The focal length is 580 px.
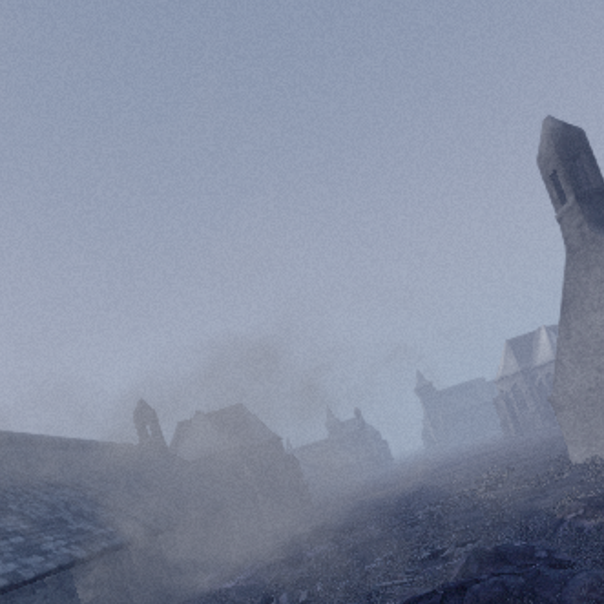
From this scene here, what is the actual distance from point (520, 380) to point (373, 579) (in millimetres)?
64747

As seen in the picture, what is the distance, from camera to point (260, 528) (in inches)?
1716

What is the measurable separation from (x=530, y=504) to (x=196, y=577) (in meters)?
13.9

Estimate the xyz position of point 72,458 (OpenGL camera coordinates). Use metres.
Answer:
(-11.15, -7.71, -27.21)

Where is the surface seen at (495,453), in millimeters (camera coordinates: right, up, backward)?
(17916, -14284, -52618)

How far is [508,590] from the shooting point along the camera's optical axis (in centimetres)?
799

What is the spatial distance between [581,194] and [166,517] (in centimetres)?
2012

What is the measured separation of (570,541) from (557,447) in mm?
29753

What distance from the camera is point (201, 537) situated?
2636 centimetres

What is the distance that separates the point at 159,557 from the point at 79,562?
6.69m

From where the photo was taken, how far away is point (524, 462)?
34.7 m

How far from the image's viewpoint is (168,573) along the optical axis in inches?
797

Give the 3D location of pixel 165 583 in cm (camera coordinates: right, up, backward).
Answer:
(-495, -1018, -1954)

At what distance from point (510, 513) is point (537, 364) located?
58585mm

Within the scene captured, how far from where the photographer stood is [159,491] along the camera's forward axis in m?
28.2

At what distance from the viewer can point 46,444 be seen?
2790cm

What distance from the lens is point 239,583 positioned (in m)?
20.4

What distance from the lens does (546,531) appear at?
12.5 m
